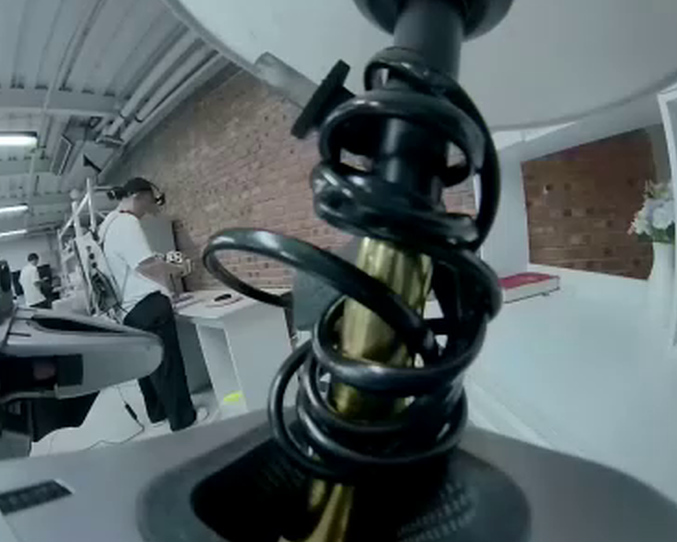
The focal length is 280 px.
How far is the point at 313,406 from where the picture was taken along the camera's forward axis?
0.071 m

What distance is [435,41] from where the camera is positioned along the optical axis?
0.069 metres

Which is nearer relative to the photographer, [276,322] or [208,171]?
[276,322]

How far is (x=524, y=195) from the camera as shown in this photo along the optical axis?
3.264 ft

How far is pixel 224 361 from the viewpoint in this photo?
1.588 meters

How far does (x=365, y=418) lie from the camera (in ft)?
0.221

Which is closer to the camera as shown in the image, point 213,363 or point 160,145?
point 213,363

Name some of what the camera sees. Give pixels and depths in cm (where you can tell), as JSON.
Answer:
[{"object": "brass stem", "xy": [372, 344], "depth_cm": 6.9}, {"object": "black cord", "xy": [389, 306]}]

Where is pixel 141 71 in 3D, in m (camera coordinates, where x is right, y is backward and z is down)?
(-1.732, -1.865, -1.753)

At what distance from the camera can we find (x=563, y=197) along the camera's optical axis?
99.1 cm

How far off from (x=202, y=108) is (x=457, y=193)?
7.018 ft

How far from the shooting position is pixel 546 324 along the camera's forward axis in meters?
0.624

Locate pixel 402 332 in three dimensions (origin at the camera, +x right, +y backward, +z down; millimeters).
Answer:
(16, -66, 15)

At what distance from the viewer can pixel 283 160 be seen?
1.702 metres

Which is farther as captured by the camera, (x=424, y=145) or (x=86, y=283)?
(x=86, y=283)

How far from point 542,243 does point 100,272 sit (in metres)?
2.112

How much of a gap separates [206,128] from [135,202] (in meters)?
0.924

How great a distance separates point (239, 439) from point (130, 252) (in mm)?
1567
